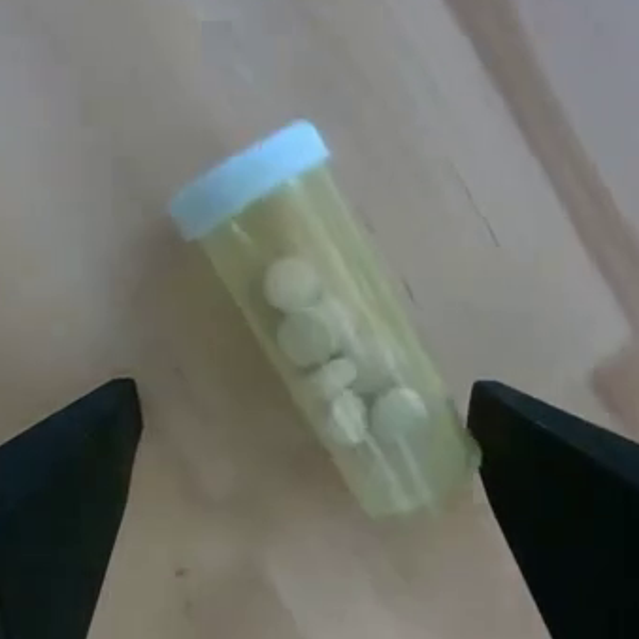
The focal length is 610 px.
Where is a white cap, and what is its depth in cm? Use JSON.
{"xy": [289, 153], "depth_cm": 9.1}
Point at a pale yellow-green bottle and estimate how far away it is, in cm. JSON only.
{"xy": [259, 210], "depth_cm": 9.3}
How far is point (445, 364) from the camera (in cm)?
11.4
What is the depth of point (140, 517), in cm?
10.8
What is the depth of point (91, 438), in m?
0.082
